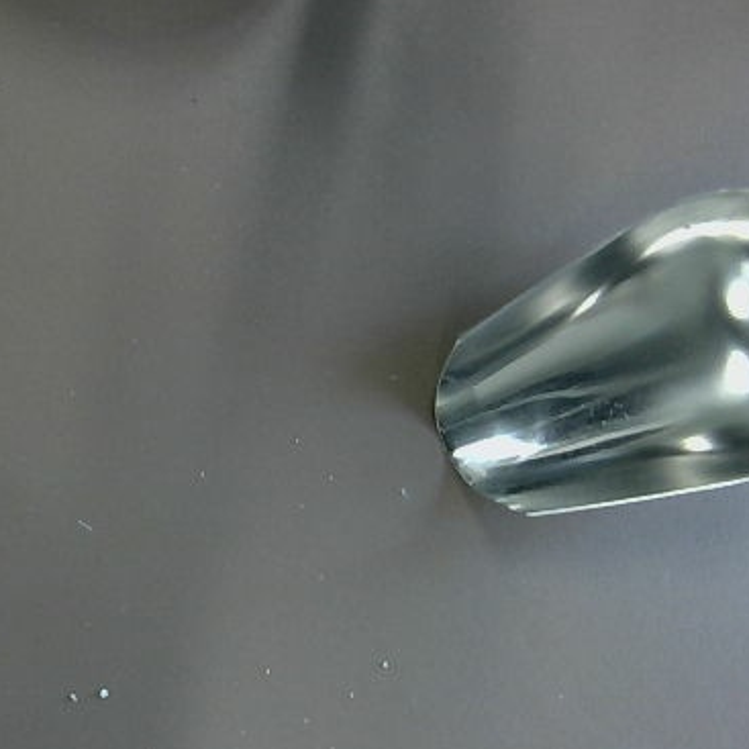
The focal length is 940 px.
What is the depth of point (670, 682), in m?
0.34
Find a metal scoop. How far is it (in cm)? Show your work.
Pixel: (709, 350)
Edges: (643, 222), (692, 489)
Apparent size = √((692 − 643)² + (489 − 222)²) = 271 px
Actual size ≈ 9.5 cm
Depth = focal length × actual size / apparent size = 940 × 9.5 / 271 = 33.0 cm
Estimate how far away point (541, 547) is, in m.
0.35
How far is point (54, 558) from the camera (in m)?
0.34
